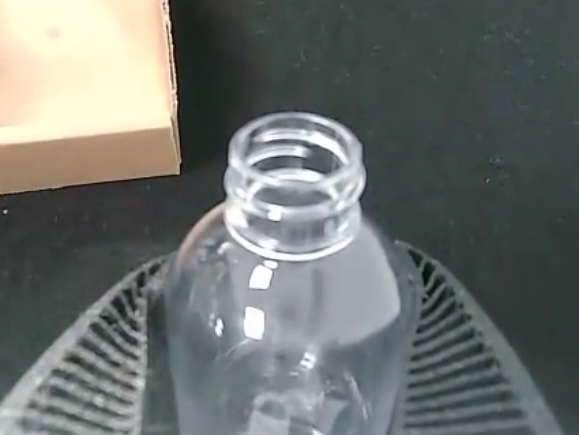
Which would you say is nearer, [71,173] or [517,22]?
[71,173]

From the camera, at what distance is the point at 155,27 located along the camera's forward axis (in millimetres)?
282

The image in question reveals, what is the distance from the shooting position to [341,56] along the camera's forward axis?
28.6 cm

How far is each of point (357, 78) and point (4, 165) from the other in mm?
154

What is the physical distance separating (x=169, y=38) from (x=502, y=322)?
0.172 m

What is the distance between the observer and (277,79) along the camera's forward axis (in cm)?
28.1

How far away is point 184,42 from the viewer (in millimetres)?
283

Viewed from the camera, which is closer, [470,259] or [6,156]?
[6,156]

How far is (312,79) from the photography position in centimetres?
28.2

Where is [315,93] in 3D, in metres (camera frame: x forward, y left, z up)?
(0.280, -0.012, 0.057)

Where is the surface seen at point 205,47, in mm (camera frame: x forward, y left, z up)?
(283, 39, 79)

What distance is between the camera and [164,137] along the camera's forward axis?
0.743ft

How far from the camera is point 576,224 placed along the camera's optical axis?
268 millimetres

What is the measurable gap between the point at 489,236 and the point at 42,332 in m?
0.185

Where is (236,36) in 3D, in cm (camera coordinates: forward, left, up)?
(28.6, 2.5, 8.5)

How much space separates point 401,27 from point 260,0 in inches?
2.70

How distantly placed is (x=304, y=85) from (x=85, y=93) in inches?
3.85

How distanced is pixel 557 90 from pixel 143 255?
201 millimetres

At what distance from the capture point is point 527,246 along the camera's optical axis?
0.264 m

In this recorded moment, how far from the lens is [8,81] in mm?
270

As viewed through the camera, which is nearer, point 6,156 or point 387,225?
point 6,156
